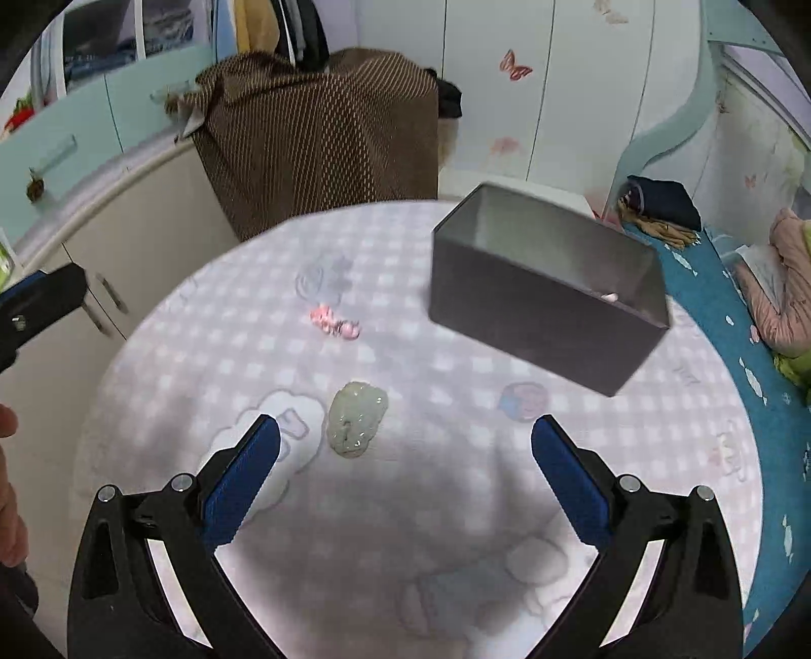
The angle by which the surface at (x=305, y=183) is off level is 84 degrees.
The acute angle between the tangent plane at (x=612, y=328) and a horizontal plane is 90 degrees.
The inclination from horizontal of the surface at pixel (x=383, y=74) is 53 degrees.
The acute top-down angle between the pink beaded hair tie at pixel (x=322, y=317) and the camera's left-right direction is 35 degrees.
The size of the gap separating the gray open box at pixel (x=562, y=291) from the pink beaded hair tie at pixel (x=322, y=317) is 4.8cm.
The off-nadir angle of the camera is 41 degrees.
